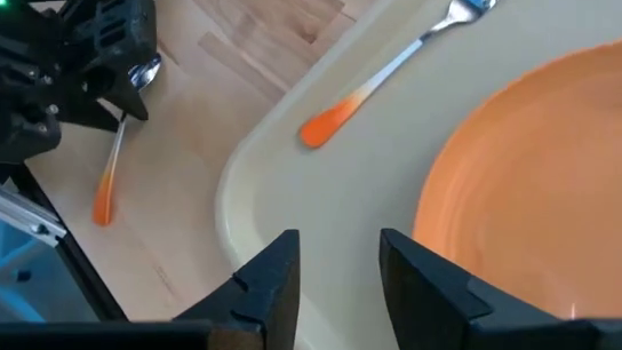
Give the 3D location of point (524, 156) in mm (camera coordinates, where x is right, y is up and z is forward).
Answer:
(135, 12, 234)

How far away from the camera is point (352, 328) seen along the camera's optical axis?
9.75 inches

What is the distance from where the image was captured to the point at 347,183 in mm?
272

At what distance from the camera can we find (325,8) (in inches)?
12.33

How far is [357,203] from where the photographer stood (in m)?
0.266

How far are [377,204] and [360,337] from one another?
91mm

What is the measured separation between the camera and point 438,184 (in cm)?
22.7

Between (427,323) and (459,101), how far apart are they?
21.8cm

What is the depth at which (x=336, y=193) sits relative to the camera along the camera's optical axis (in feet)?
0.893

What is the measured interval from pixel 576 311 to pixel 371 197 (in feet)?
0.449

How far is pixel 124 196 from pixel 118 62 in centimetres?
13.1

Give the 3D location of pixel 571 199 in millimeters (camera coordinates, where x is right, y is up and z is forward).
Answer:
(157, -15, 222)

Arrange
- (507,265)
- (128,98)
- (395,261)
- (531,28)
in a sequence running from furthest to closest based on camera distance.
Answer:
1. (128,98)
2. (531,28)
3. (507,265)
4. (395,261)

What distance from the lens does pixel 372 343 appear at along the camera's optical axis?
242 millimetres

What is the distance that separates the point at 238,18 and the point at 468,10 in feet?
0.638

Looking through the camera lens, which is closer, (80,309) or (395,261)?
(395,261)

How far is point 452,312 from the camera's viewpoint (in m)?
0.063

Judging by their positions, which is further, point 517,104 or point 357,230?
point 357,230

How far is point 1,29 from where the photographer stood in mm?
226

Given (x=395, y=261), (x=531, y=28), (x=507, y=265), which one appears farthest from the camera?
(x=531, y=28)

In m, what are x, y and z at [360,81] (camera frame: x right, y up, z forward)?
(0.038, 0.071, 0.283)

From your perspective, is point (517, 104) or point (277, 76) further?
point (277, 76)

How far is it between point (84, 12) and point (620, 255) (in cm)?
48.1
